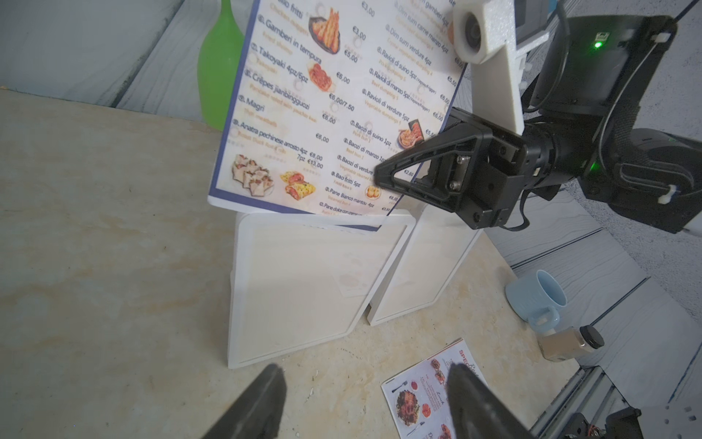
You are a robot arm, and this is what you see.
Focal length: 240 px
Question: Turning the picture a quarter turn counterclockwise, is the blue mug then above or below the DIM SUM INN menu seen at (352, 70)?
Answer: above

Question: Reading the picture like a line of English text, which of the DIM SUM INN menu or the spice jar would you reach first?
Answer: the DIM SUM INN menu

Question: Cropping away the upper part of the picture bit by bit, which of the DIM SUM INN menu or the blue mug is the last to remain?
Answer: the blue mug

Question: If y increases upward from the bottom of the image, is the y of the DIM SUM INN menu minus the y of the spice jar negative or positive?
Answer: positive

